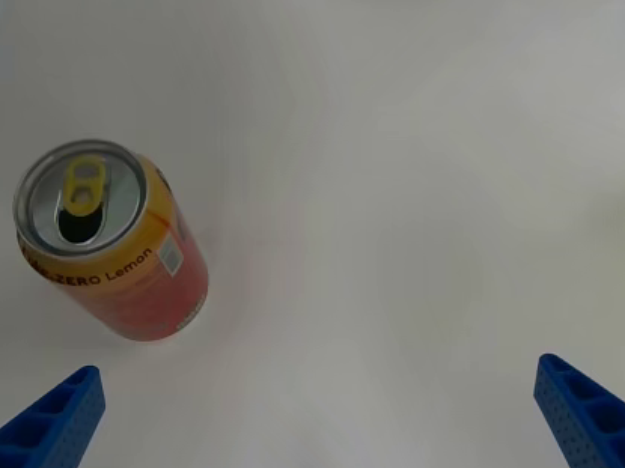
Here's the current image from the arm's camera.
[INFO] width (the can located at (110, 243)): 6.3 centimeters.
